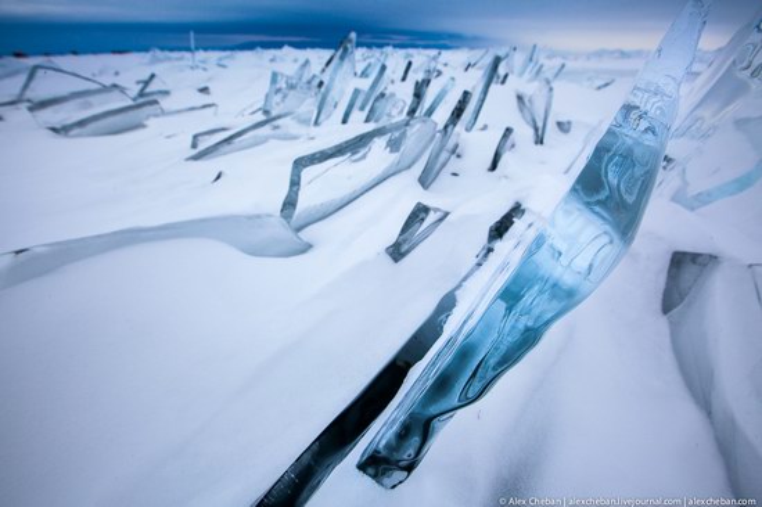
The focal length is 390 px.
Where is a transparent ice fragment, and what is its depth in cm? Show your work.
Location: (352, 169)
Edges: (280, 212), (434, 123)
Size in the image = √((434 - 280)² + (212 - 123)²) = 178 px
Actual size ≈ 65.0 cm
Distance from the camera = focal length × actual size / size in the image = 390 × 65.0 / 178 = 142.4 cm
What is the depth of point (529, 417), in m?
0.716
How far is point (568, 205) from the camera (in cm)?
54.3
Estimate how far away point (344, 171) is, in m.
1.422
